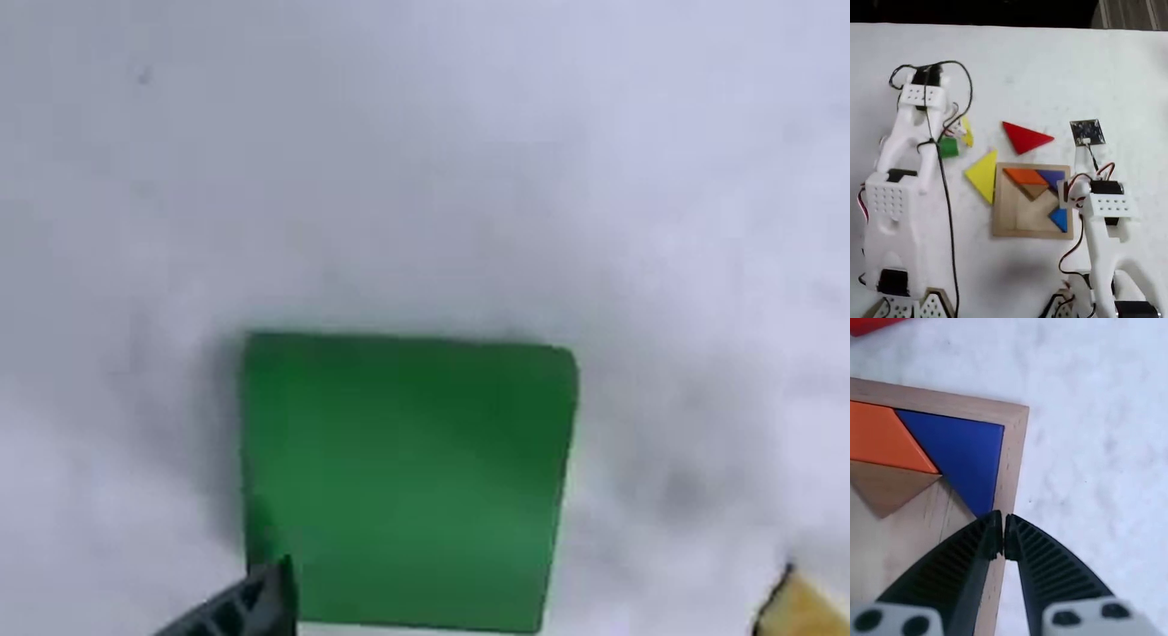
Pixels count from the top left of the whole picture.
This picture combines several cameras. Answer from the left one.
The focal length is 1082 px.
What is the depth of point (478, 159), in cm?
11.3
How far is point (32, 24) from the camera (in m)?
0.108
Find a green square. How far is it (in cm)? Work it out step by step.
Location: (407, 477)
Endpoints: (241, 472), (562, 492)
Apparent span = sqrt((562 - 241)^2 + (492 - 472)^2) = 322 px
True span: about 3.6 cm
Depth = focal length * true span / apparent span = 1082 * 3.6 / 322 = 12.1 cm
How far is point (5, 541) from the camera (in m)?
0.139
